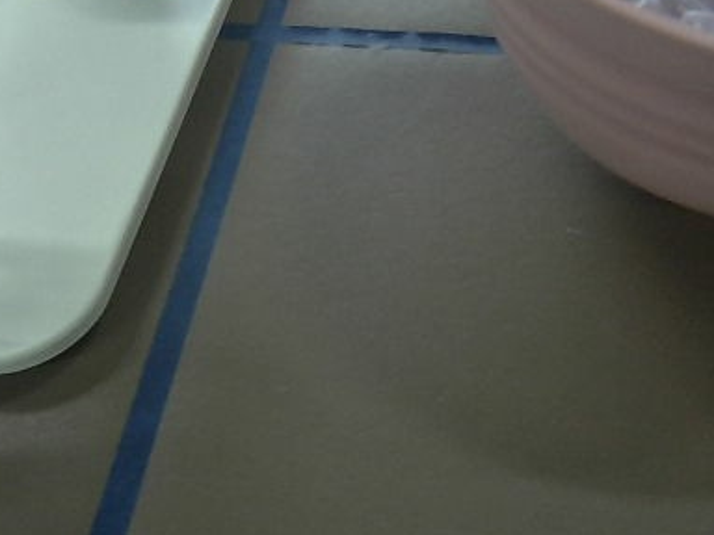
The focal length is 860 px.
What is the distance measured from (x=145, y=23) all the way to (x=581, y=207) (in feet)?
0.602

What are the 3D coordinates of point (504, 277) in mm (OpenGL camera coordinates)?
(45, -3, -263)

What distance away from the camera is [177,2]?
1.150ft

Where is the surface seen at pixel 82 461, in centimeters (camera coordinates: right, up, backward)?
(-7.6, -5.4, -23.5)

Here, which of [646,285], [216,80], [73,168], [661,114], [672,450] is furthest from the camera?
[216,80]

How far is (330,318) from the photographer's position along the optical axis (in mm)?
259

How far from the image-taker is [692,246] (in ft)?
0.871

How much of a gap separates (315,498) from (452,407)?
0.046 metres

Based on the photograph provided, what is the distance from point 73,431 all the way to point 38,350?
0.028 m

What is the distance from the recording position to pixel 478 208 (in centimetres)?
28.0

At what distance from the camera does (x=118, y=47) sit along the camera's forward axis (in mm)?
337

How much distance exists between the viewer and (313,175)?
293mm

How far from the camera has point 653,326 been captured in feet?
0.820

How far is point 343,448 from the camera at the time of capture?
0.765ft

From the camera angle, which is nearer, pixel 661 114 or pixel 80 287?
pixel 661 114

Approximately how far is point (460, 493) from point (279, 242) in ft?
0.329

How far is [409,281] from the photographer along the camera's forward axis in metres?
0.265

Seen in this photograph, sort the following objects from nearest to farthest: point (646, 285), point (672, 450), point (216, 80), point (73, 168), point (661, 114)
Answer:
1. point (661, 114)
2. point (672, 450)
3. point (646, 285)
4. point (73, 168)
5. point (216, 80)

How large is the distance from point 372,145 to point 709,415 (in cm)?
13.7

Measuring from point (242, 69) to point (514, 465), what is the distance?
0.181m

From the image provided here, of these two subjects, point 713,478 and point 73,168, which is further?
point 73,168

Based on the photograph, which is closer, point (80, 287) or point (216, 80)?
point (80, 287)

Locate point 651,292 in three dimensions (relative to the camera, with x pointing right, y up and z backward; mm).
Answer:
(86, -8, -257)
